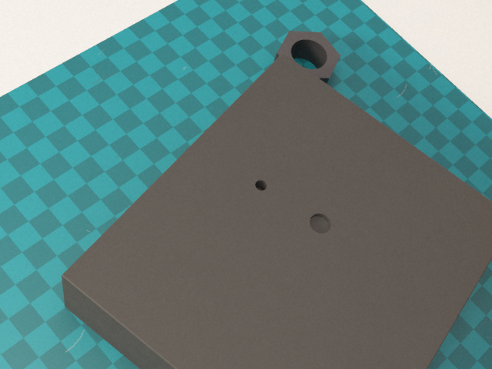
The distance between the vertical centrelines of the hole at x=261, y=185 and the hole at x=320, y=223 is 3 centimetres.
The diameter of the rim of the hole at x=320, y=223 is 1 centimetre.
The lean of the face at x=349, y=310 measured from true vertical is 90 degrees.
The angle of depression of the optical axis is 60 degrees.
